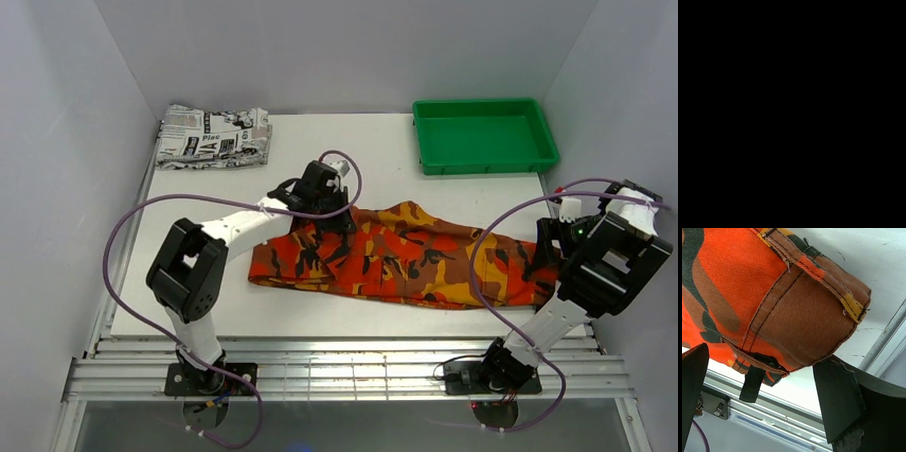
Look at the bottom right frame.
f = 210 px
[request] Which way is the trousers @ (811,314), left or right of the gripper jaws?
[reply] right
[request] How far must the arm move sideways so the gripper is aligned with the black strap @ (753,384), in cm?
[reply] 0.6 cm left
